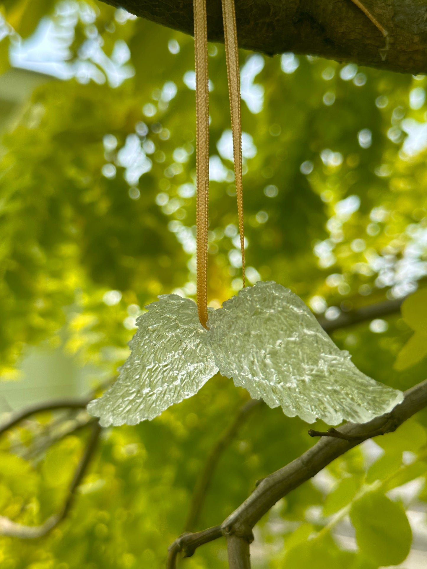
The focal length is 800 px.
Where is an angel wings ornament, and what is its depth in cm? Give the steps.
Location: (245, 356)
Endpoints: (131, 356), (402, 395)
Size in the image = sqrt((402 - 131)^2 + (395 - 356)^2) = 274 px
True size ≈ 6.8 cm
Depth = focal length * true size / size in the image = 800 * 6.8 / 274 = 19.9 cm
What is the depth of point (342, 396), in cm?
18.9
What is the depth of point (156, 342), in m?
0.21
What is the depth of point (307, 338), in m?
0.19
